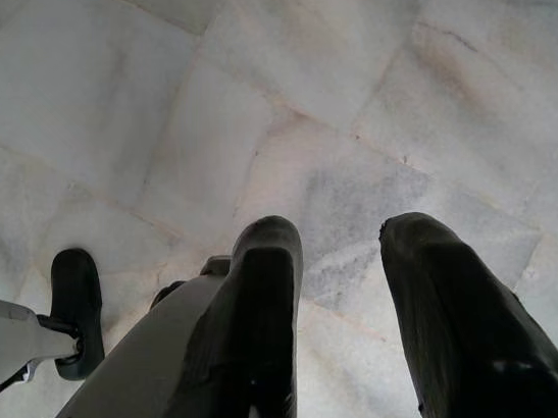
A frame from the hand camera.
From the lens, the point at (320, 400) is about 0.665 m away.
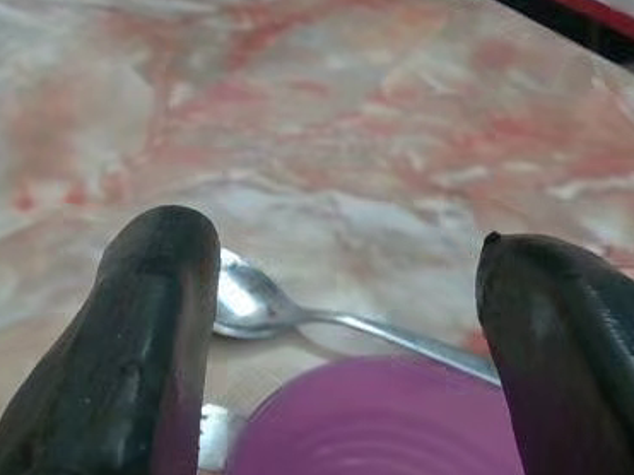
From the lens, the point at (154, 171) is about 0.353 m away.
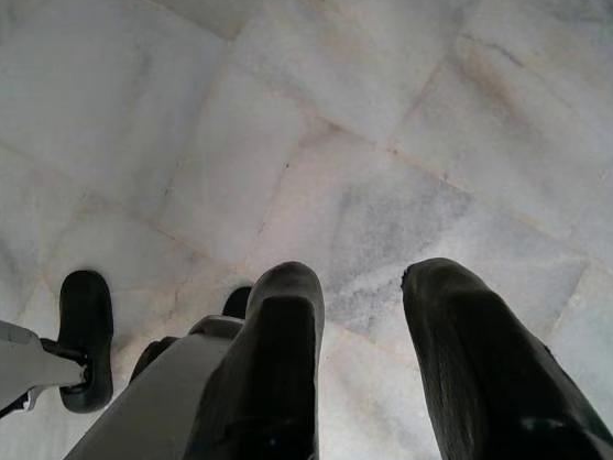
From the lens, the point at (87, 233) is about 0.667 m away.
